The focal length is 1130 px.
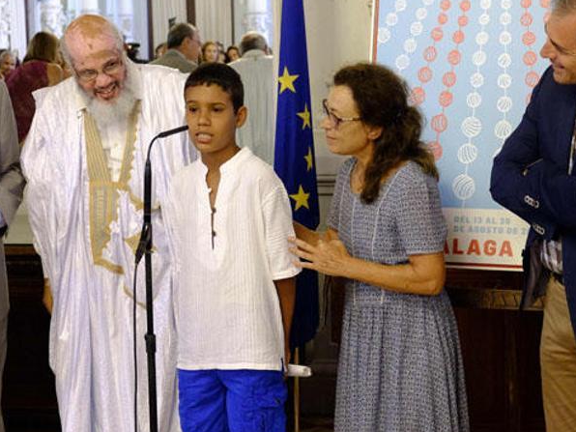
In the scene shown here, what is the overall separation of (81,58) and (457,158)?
1247 millimetres

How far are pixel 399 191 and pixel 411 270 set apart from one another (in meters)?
0.21

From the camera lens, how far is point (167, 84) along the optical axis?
3674 mm

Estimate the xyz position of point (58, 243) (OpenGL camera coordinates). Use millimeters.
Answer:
(-749, -88, -3672)

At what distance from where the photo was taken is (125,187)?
3.64 metres

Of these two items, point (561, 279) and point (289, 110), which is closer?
point (561, 279)

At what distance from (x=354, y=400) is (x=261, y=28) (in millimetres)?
11102

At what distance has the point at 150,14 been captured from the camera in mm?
15912

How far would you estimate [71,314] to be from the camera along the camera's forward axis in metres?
3.69

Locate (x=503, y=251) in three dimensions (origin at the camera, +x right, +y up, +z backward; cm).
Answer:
(69, -11, -365)

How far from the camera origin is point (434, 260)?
306 centimetres

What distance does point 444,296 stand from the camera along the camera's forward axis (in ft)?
10.5

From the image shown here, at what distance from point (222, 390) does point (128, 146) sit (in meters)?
0.88

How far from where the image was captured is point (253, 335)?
318 centimetres

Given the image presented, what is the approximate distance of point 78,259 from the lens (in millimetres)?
3670

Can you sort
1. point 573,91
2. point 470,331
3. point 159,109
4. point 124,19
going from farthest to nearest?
point 124,19 → point 470,331 → point 159,109 → point 573,91

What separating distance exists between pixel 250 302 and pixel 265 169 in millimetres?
380

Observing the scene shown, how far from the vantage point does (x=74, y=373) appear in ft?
12.2

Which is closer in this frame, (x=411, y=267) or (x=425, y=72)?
(x=411, y=267)

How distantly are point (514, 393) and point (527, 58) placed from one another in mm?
1207

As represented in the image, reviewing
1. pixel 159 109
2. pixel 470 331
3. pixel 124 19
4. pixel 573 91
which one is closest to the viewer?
pixel 573 91

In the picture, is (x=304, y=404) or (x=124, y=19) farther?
(x=124, y=19)

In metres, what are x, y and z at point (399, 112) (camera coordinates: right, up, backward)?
(0.31, 0.29, -3.16)
